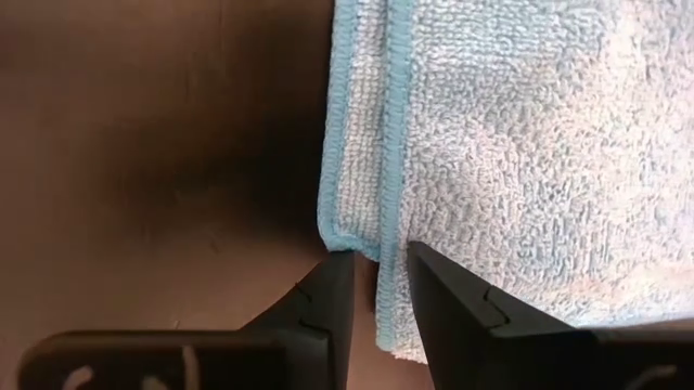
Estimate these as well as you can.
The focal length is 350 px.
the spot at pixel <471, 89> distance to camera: 4.0 in
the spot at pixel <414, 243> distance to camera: 4.1 in
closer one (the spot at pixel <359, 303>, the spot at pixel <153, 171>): the spot at pixel <153, 171>
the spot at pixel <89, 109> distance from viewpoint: 3.2 in
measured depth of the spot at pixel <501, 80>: 4.0 in
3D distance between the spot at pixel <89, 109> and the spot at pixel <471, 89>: 3.9 in
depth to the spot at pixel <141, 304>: 4.1 in
